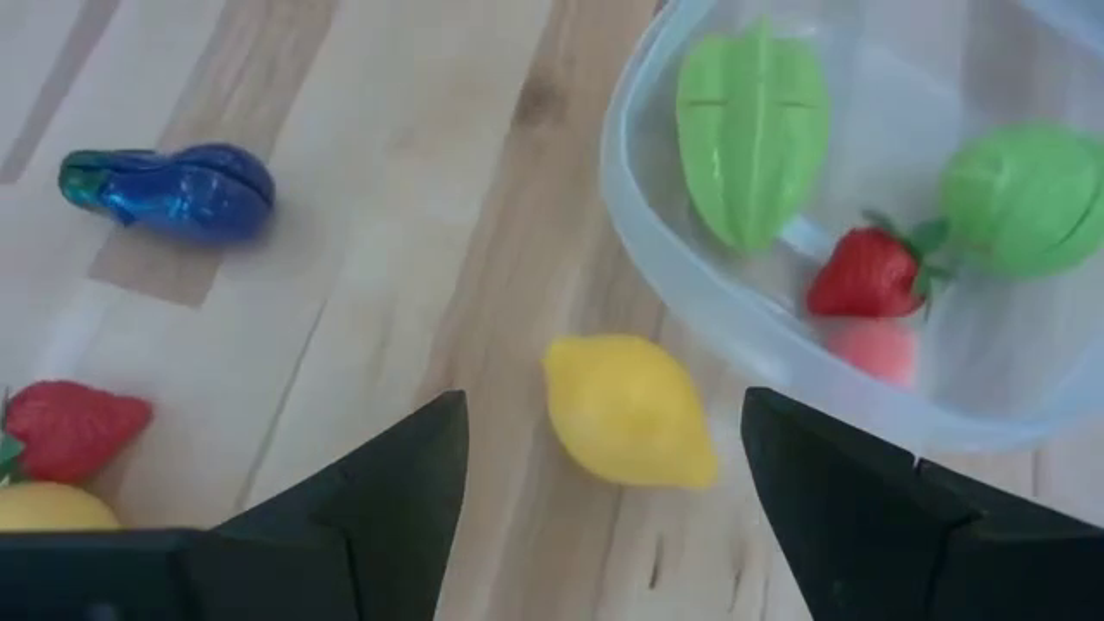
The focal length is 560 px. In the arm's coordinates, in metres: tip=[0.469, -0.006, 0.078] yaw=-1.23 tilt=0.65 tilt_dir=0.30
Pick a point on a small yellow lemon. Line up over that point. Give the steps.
Small yellow lemon: pixel (630, 411)
Going straight down, the gripper lands at: (587, 430)
Error right in the picture ≈ 0.013 m
Error up in the picture ≈ 0.006 m
Picture right, in the arm's axes = (cos(yaw), sin(yaw)) = (cos(-1.23), sin(-1.23)) = (0.334, -0.942)
Picture up, in the arm's axes = (-sin(yaw), cos(yaw)) = (0.942, 0.334)
Move = error right × picture right + error up × picture up = 0.013 × (0.334, -0.942) + 0.006 × (0.942, 0.334) = (0.010, -0.010) m
Goal = tip + move = (0.469, -0.006) + (0.010, -0.010) = (0.479, -0.016) m
Distance to move = √(0.010² + (-0.010)²) = 0.014 m
Lined up before the move (within 0.02 m)? 0.014 < 0.02, so yes
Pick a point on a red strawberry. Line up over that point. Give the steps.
Red strawberry: pixel (863, 275)
Going straight down, the gripper lands at: (587, 430)
Error right in the picture ≈ 0.090 m
Error up in the picture ≈ 0.050 m
Picture right, in the arm's axes = (cos(yaw), sin(yaw)) = (cos(-1.23), sin(-1.23)) = (0.334, -0.942)
Picture up, in the arm's axes = (-sin(yaw), cos(yaw)) = (0.942, 0.334)
Move = error right × picture right + error up × picture up = 0.090 × (0.334, -0.942) + 0.050 × (0.942, 0.334) = (0.077, -0.068) m
Goal = tip + move = (0.469, -0.006) + (0.077, -0.068) = (0.546, -0.074) m
Distance to move = √(0.077² + (-0.068)²) = 0.103 m
Lined up before the move (within 0.02 m)? 0.103 ≥ 0.02, so no
